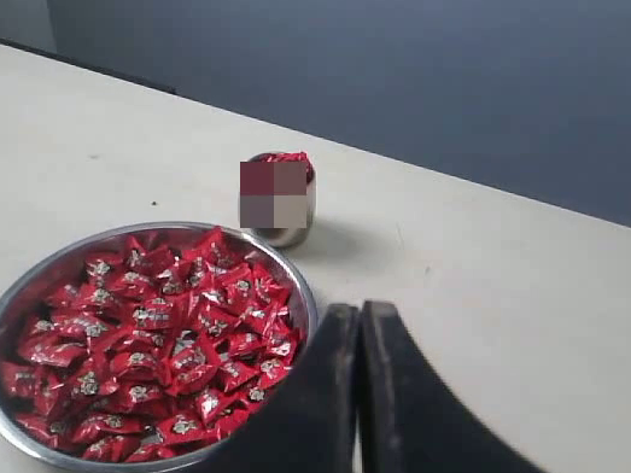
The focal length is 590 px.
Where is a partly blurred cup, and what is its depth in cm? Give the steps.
Location: (294, 229)
Edges: (240, 200), (314, 200)
Apparent size = 314 - 240 = 74 px
Actual size ~ 6.8 cm
Distance from the camera = focal length * actual size / apparent size = 590 * 6.8 / 74 = 54.2 cm
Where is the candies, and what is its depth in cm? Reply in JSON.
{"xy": [150, 344], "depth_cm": 44.7}
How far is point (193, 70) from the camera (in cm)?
117.1
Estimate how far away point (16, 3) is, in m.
1.253
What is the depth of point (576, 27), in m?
0.861
